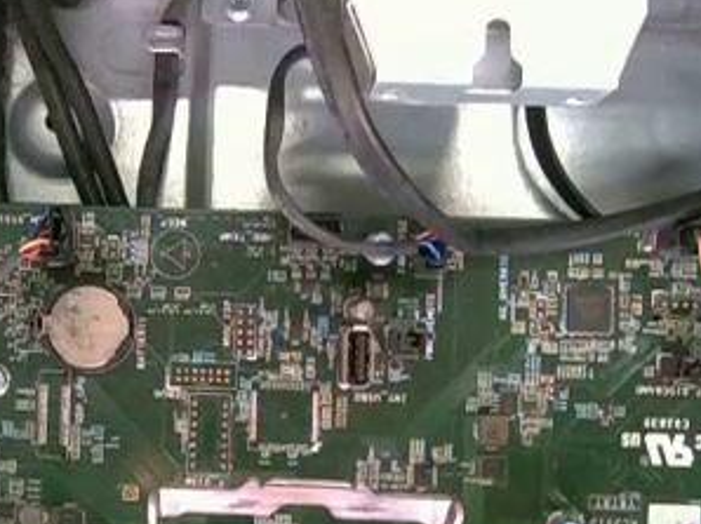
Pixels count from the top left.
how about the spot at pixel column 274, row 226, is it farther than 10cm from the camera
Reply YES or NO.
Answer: YES
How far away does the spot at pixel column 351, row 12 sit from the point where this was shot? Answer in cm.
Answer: 15.6cm
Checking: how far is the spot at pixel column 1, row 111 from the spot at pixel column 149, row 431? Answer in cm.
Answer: 9.5cm
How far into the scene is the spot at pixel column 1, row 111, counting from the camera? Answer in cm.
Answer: 24.3cm
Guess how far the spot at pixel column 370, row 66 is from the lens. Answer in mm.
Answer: 155mm
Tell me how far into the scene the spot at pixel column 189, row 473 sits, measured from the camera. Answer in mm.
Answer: 224mm
